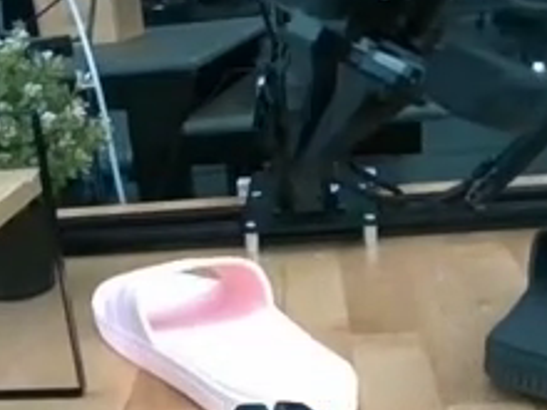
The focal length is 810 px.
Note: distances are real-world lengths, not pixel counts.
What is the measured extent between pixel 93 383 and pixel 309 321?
0.17 m

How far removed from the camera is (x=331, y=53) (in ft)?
1.51

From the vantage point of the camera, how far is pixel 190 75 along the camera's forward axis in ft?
3.59

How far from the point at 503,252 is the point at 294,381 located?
0.33 metres

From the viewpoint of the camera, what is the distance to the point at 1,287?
2.213ft

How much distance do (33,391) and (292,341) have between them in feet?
0.57

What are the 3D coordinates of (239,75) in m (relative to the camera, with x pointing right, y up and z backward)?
(-0.054, 0.191, -1.245)

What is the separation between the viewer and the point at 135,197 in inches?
44.92

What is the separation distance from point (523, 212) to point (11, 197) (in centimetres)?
51.7

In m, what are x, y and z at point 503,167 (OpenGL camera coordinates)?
(0.216, 0.033, -0.799)

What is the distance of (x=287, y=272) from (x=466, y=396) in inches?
9.97

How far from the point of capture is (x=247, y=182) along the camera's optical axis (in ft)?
2.99

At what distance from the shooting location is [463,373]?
0.50 metres

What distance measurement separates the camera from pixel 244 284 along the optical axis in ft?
1.80

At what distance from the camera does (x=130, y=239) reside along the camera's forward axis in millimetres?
788

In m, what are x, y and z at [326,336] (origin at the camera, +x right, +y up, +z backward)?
(0.037, -0.094, -0.569)

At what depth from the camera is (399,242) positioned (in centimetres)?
75.4
